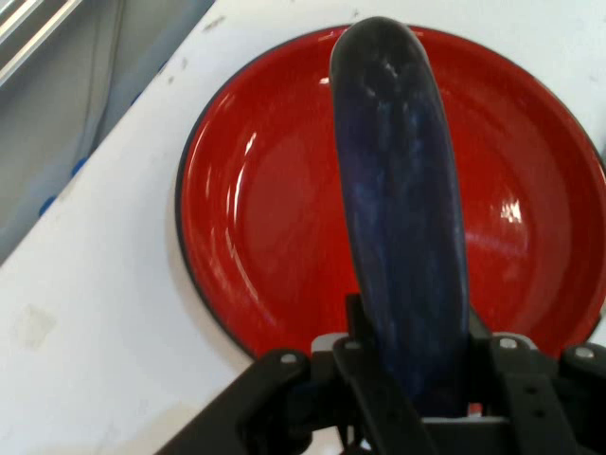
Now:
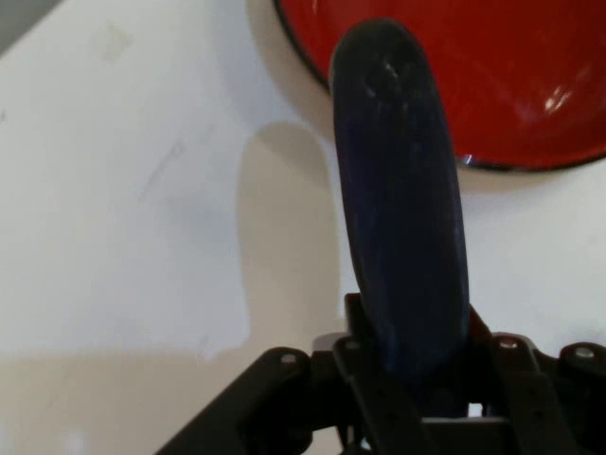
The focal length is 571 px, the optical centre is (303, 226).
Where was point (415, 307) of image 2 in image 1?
moved
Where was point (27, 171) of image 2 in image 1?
out of view
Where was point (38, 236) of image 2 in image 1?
out of view
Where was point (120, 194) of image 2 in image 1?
out of view
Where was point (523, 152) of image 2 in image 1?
hidden
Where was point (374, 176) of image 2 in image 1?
moved
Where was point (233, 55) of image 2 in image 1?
[154, 319]
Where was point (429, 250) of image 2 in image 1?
moved
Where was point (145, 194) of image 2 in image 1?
out of view
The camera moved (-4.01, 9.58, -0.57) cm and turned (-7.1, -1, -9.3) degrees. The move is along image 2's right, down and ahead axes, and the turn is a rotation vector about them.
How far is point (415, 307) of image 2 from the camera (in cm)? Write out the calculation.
In image 1: it moved, so can't triangulate
Estimated depth ~ 14.6 cm
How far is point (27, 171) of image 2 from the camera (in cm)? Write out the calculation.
In image 1: out of view, so can't triangulate
Estimated depth ~ 29.5 cm
